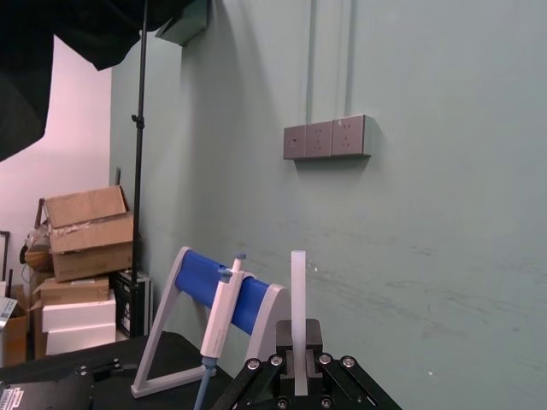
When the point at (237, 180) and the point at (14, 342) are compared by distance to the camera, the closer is the point at (237, 180).
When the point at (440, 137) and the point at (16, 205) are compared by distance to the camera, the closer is the point at (440, 137).
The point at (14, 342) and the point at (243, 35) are 77 inches apart.
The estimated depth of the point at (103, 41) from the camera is 43 inches.
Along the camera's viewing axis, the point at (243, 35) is 45 inches out.
